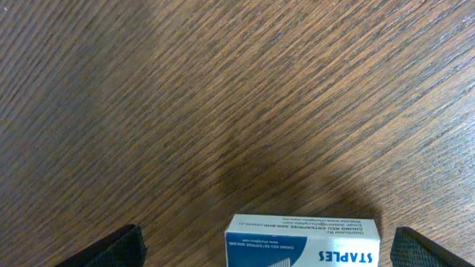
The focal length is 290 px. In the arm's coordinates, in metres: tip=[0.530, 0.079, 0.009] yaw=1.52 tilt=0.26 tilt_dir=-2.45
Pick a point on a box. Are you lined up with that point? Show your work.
Box: at (294, 254)
Spot straight below the gripper: (269, 236)
Offset right in the picture ≈ 0.008 m
Offset up in the picture ≈ -0.006 m
Picture right, in the arm's axes = (cos(yaw), sin(yaw)) = (cos(1.52), sin(1.52)) = (0.051, 0.999)
Picture up, in the arm's axes = (-sin(yaw), cos(yaw)) = (-0.999, 0.051)
Move = offset right × picture right + offset up × picture up = 0.008 × (0.051, 0.999) + (-0.006) × (-0.999, 0.051) = (0.006, 0.008) m
Target = tip + move = (0.530, 0.079) + (0.006, 0.008) = (0.536, 0.087) m
Distance to move = √(0.006² + 0.008²) = 0.010 m
Lined up (within 0.02 m)? 0.010 < 0.02, so yes
